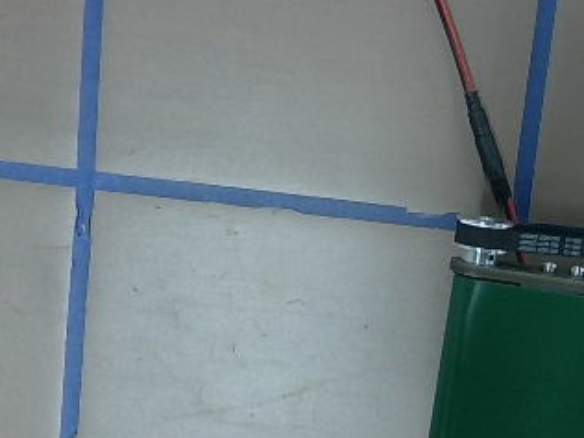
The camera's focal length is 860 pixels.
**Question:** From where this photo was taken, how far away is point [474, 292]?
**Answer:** 39.6 centimeters or so.

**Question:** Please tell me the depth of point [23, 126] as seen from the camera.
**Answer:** 49.1 centimeters, roughly.

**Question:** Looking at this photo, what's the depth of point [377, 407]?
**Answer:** About 48.2 centimeters.

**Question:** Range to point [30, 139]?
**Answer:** Approximately 49.1 centimeters.

